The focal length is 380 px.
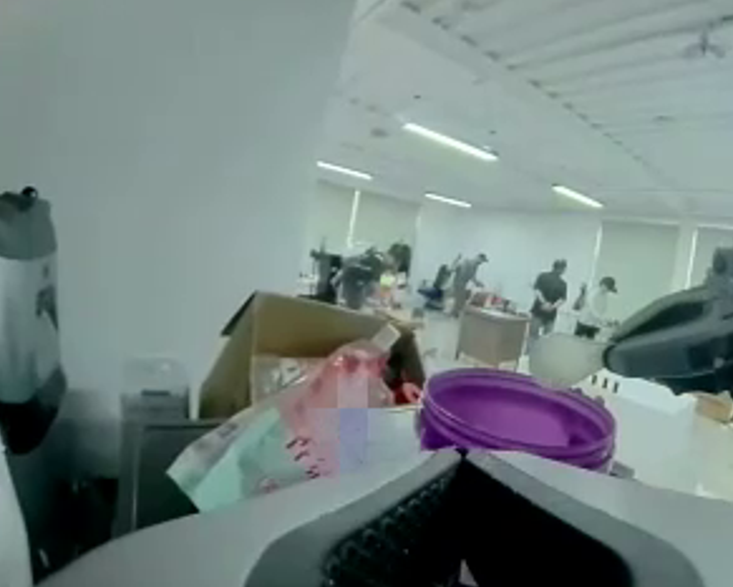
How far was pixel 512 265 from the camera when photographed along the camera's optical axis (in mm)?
4850

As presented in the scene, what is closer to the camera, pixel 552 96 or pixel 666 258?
pixel 552 96

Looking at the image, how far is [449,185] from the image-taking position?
15.680ft

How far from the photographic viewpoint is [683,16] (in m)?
1.233

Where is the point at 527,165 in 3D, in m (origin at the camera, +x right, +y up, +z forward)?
(1.872, 1.532, 4.075)

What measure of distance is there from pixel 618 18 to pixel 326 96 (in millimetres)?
1688

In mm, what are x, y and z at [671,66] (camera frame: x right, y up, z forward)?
(1874, 1453, 1673)

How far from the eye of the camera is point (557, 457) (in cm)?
23.2

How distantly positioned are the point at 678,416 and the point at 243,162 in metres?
3.085

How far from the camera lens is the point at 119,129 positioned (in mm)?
1095

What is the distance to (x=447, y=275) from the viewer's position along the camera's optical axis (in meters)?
5.060

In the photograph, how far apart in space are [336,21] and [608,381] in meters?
2.977

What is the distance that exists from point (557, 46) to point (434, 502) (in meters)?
2.765

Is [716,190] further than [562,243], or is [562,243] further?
[562,243]

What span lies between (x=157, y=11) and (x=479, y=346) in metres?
4.408

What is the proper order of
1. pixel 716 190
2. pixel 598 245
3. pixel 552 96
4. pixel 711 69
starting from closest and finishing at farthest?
pixel 711 69 → pixel 552 96 → pixel 716 190 → pixel 598 245

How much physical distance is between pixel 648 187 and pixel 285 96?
4474 millimetres

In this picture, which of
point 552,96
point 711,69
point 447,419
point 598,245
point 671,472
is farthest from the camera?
point 598,245

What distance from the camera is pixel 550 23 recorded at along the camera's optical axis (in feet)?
5.765

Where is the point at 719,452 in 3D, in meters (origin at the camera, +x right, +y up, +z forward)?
(3.118, -1.579, 2.459)

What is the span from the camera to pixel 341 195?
518.4 cm

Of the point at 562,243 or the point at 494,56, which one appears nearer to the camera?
the point at 494,56

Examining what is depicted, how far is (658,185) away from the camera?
142.22 inches
